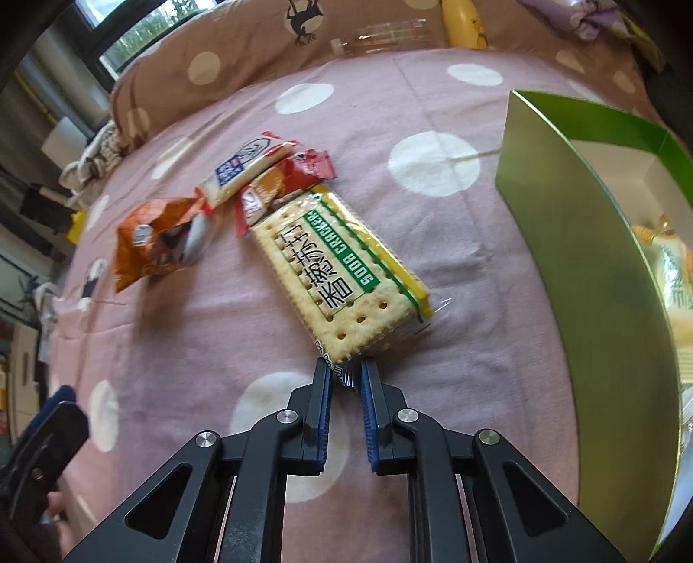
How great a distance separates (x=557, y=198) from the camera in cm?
8.4

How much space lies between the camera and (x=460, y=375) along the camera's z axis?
0.366ft

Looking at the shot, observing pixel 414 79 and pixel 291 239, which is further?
pixel 414 79

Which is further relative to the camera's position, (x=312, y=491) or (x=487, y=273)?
(x=487, y=273)

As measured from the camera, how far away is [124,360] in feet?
0.556

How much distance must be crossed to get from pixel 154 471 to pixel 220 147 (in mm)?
313

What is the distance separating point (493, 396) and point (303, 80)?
0.374m

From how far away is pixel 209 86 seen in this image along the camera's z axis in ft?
1.086

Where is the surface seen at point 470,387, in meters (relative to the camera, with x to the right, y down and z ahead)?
(0.058, 0.042, 0.108)

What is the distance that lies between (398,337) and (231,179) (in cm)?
16.8

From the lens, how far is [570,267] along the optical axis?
0.088 metres

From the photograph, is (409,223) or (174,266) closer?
(409,223)

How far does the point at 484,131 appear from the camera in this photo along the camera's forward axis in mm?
163

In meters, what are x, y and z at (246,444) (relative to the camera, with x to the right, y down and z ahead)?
(-0.028, 0.042, 0.064)

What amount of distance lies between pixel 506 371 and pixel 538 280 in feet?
0.176

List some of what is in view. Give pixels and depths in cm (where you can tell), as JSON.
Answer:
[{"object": "soda cracker pack", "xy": [341, 263], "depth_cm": 12.9}, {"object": "green box", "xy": [576, 243]}, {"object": "white-and-blue packet", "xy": [244, 170], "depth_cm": 18.0}, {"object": "red wrapper", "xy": [282, 186], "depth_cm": 16.1}]

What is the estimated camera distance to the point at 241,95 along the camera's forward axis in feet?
0.959

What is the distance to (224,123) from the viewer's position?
0.838 feet
